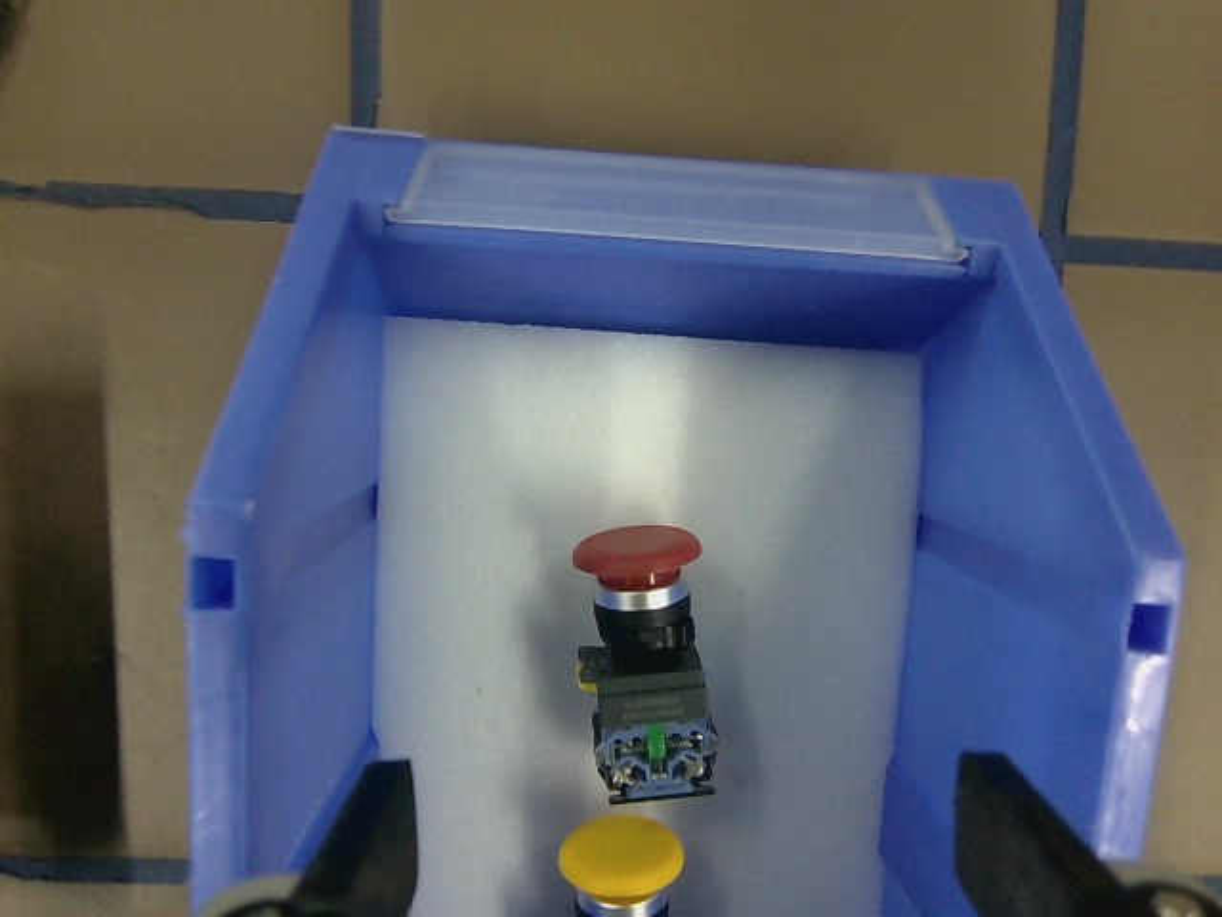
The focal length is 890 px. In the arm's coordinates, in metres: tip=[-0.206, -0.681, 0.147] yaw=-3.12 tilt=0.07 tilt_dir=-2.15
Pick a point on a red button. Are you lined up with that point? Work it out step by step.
Red button: pixel (634, 558)
Spot straight below the gripper: (642, 638)
Offset right in the picture ≈ -0.001 m
Offset up in the picture ≈ 0.024 m
Picture right, in the arm's axes = (cos(yaw), sin(yaw)) = (cos(-3.12), sin(-3.12)) = (-1.000, -0.022)
Picture up, in the arm's axes = (-sin(yaw), cos(yaw)) = (0.022, -1.000)
Move = offset right · picture right + offset up · picture up = -0.001 · (-1.000, -0.022) + 0.024 · (0.022, -1.000) = (0.002, -0.024) m
Target = tip + move = (-0.206, -0.681) + (0.002, -0.024) = (-0.204, -0.705) m
Distance to move = √(0.002² + (-0.024)²) = 0.024 m
Lined up (within 0.02 m)? 0.024 ≥ 0.02, so no
